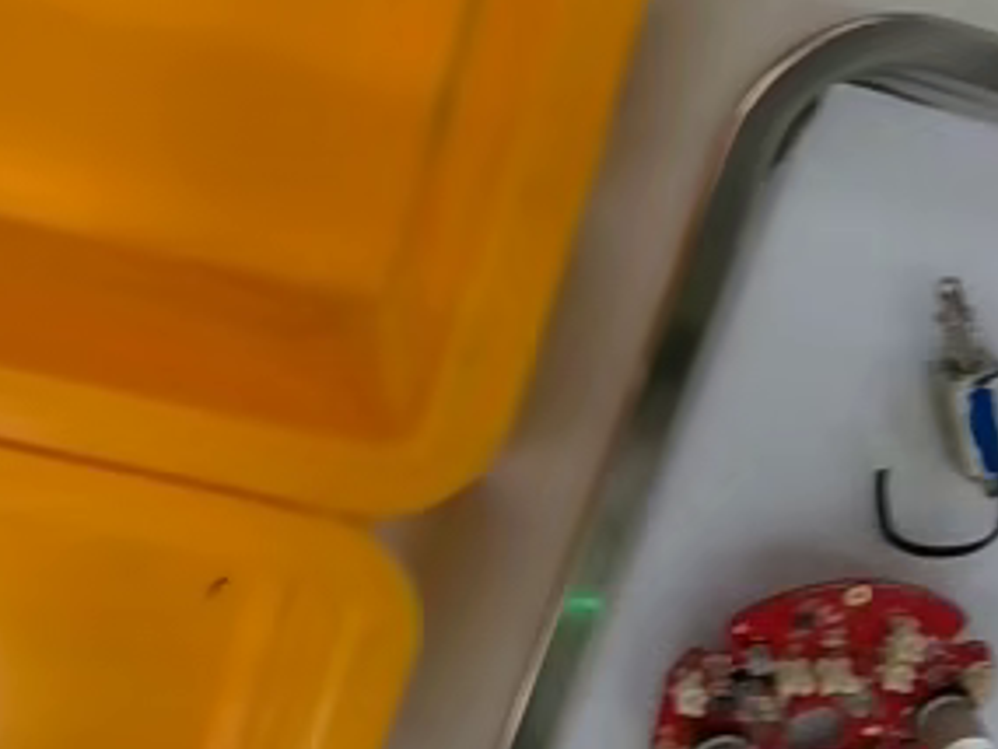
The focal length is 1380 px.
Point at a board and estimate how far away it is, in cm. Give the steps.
Pixel: (821, 698)
Edges: (660, 703), (982, 703)
Apparent size = 982 - 660 = 322 px
True size ~ 9.0 cm
Distance from the camera = focal length * true size / apparent size = 1380 * 9.0 / 322 = 38.6 cm
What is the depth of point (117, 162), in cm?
31.9
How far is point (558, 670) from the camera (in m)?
0.339
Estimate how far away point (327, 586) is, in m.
0.284
